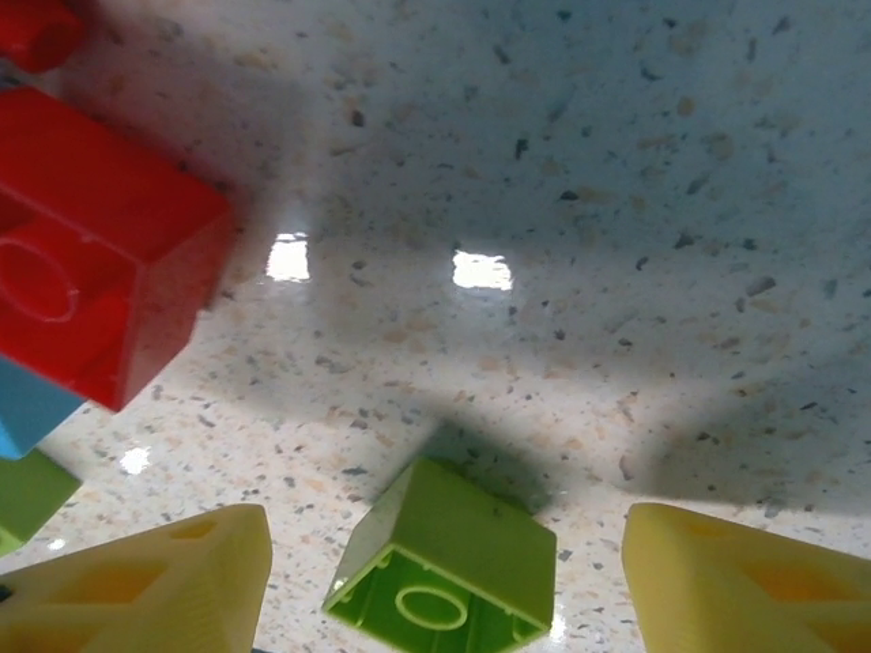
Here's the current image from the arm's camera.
The direction the glossy red brick at (95, 259) must move sideways to be horizontally centred in the image is right.
The answer for where the lime square brick at (456, 544) is vertically in the image relative to the glossy red brick at (95, 259) is down.
If the robot picked up the glossy red brick at (95, 259), it would carry it to the lime square brick at (456, 544) by moving it to the right in the frame.
